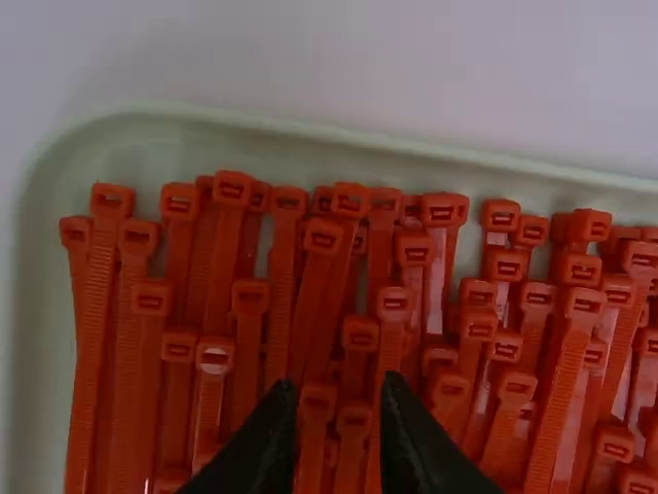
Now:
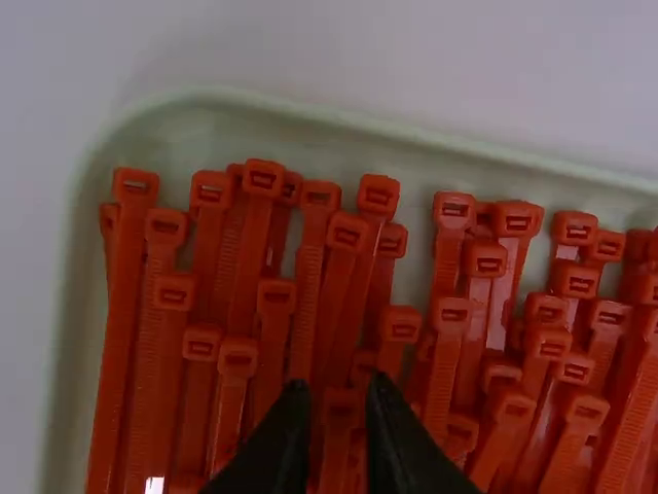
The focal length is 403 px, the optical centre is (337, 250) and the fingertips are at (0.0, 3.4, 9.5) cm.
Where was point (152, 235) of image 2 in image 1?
[125, 245]
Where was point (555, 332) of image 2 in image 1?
[482, 315]
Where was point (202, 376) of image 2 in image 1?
[180, 376]
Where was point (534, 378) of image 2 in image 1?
[467, 358]
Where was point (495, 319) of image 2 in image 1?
[432, 305]
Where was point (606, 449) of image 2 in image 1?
[539, 420]
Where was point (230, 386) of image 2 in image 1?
[208, 383]
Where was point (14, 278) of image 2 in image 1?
out of view
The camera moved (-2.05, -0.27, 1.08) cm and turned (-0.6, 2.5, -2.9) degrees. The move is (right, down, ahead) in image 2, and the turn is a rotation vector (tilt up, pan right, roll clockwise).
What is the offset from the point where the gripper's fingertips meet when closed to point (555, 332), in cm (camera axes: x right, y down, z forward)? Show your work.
Same point in image 1: (482, 315)
Lens distortion: small
Corrected for the turn = (482, 315) rotated by (0.6, -2.5, 2.9) degrees = (459, 316)
Parallax in x = 459 − 555 = -96 px
Pixels from centre = 459 − 337 = 122 px
Depth = (focal length × move right − pixels from centre × move ahead) / parallax = (403 × (-2.05) − 122 × 1.08) / (-96) = (-826.15 − 131.76) / (-96) = -957.91 / (-96) = 10.0 cm
Right of the camera = (x − centre x) × depth / focal length = (555 − 337) × 10.0 / 403 = 5.4 cm
Down from the camera = (y − centre y) × depth / focal length = (332 − 250) × 10.0 / 403 = 2.0 cm
Offset = (right, down, depth) − fingertips = (5.4, 2.0, 10.0) − (0.0, 3.4, 9.5) = (5.4, -1.4, 0.5) cm
If I closed now, would that point be between the fingertips? no
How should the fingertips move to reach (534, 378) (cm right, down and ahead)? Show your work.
Same point in image 1: (467, 358)
Lens distortion: small
Corrected for the turn = (467, 358) rotated by (0.6, -2.5, 2.9) degrees = (442, 358)
Parallax in x = 442 − 534 = -92 px
Pixels from centre = 442 − 337 = 105 px
Depth = (focal length × move right − pixels from centre × move ahead) / parallax = (403 × (-2.05) − 105 × 1.08) / (-92) = (-826.15 − 113.4) / (-92) = -939.55 / (-92) = 10.2 cm
Right of the camera = (x − centre x) × depth / focal length = (534 − 337) × 10.2 / 403 = 5.0 cm
Down from the camera = (y − centre y) × depth / focal length = (378 − 250) × 10.2 / 403 = 3.2 cm
Offset = (right, down, depth) − fingertips = (5.0, 3.2, 10.2) − (0.0, 3.4, 9.5) = (5.0, -0.2, 0.7) cm
If I closed now, would that point be between the fingertips? maybe
